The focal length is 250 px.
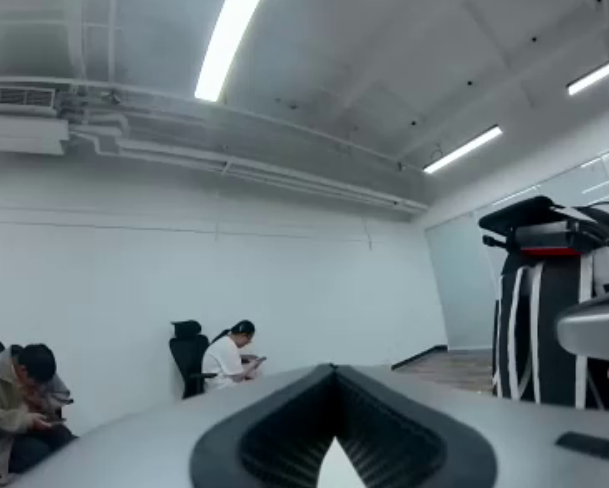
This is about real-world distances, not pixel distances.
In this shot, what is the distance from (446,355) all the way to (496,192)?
3018 millimetres

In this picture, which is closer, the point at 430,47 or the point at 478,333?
the point at 430,47

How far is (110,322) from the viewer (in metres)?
2.040

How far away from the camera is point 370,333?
361.2 cm

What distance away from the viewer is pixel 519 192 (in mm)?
3191

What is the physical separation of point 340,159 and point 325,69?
160.0cm

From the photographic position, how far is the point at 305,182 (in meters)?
3.302

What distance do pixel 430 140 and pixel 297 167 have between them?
245.4cm

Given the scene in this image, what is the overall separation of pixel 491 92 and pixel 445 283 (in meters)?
3.358

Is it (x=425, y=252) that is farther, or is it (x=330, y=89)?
(x=425, y=252)

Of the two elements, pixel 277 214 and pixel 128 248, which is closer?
pixel 128 248

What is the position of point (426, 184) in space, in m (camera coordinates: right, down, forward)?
(2.557, -1.286, 4.839)

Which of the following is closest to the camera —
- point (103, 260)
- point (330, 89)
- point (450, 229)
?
point (103, 260)

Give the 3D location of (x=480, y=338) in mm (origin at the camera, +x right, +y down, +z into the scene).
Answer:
(2986, 1647, 3536)

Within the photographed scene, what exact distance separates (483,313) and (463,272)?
823 mm

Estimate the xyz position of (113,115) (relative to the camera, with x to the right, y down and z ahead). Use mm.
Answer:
(-1823, -1201, 1971)

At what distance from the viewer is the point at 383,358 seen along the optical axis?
3594 millimetres

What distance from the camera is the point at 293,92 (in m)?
3.012

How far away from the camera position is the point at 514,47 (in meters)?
2.148

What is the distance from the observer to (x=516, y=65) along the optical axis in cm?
229.2

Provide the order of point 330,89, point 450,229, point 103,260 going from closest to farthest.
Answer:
point 103,260 → point 330,89 → point 450,229

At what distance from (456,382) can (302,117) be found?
4143mm

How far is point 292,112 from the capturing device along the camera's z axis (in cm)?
335.5
